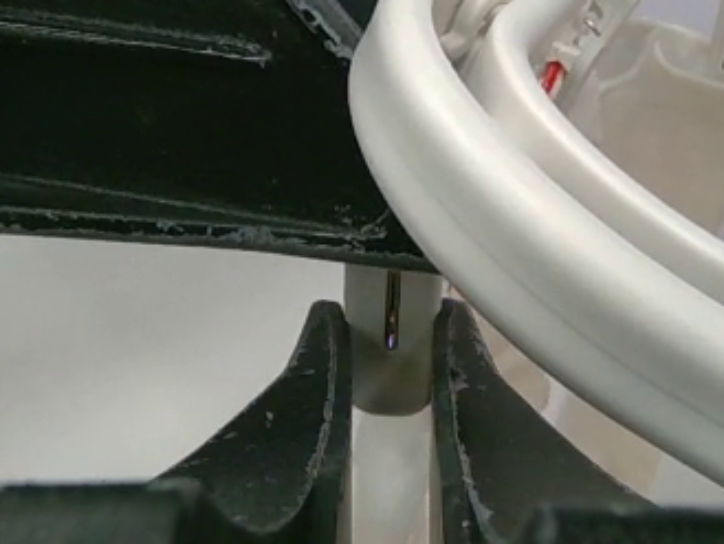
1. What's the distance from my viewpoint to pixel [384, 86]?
Pixel [384, 86] appears at a camera distance of 9.9 centimeters.
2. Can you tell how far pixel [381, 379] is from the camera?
Looking through the camera, pixel [381, 379] is about 14.0 centimeters away.
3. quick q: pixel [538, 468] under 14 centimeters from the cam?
Yep.
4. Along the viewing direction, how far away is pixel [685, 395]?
Pixel [685, 395] appears at a camera distance of 8.5 centimeters.
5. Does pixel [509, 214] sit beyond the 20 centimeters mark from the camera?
Nope.
